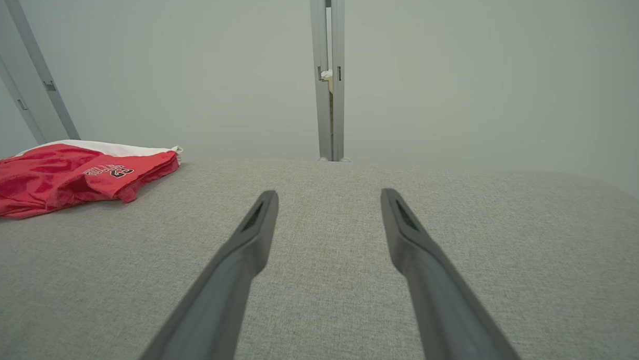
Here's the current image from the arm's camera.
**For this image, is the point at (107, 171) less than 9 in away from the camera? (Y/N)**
N

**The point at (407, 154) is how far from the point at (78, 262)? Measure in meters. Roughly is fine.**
I get 0.72 m.

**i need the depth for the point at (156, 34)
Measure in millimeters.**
It's about 729 mm away.

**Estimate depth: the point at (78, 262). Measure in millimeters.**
Somewhere near 275 mm.

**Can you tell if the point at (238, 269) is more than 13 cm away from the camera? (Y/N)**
N

